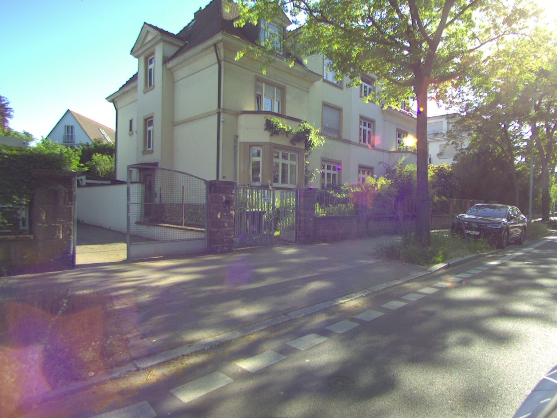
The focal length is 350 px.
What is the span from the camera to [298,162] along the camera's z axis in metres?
16.8

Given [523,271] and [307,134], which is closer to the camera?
[523,271]

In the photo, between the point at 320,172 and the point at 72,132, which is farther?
the point at 72,132

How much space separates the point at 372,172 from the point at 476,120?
7123 millimetres

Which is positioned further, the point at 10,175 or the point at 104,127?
the point at 104,127

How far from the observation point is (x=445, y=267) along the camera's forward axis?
27.8ft

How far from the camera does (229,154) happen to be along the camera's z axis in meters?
15.2

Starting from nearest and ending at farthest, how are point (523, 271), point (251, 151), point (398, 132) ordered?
point (523, 271)
point (251, 151)
point (398, 132)

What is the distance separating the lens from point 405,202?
773 inches

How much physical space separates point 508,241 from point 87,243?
1434 cm

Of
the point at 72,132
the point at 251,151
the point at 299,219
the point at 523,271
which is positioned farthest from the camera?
the point at 72,132

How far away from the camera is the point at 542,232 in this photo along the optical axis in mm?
17992

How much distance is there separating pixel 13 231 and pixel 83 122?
57.7 metres

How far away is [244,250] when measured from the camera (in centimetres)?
929

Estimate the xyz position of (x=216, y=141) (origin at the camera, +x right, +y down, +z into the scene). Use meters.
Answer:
(-2.74, -2.86, 15.25)

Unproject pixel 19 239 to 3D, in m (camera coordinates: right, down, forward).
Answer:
(-4.44, 0.50, 5.91)

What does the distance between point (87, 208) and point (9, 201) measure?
37.4 ft

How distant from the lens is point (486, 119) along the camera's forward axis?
58.5 ft

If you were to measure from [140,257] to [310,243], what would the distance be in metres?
5.18

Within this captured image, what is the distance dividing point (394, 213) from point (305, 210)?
6073 mm

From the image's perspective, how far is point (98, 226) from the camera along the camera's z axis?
47.8ft

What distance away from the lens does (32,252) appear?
238 inches

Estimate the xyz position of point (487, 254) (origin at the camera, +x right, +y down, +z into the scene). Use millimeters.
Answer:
(6651, 1390, 11050)
